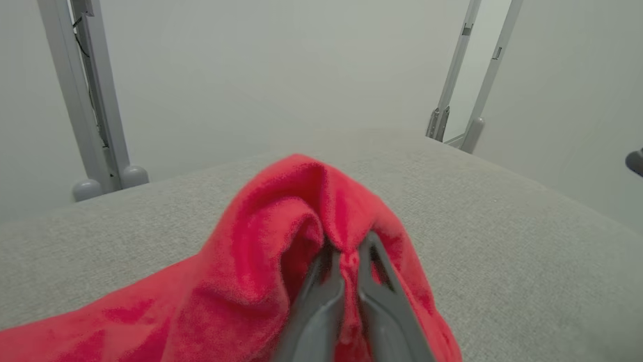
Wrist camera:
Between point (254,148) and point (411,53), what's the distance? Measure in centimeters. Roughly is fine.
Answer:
53
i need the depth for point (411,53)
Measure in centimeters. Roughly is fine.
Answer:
96
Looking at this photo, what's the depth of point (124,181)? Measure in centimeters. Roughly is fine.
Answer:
61
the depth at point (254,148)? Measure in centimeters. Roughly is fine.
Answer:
76
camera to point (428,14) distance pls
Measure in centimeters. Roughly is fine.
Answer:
93
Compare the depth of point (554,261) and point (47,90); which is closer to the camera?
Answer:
point (554,261)
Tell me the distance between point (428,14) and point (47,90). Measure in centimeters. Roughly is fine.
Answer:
86
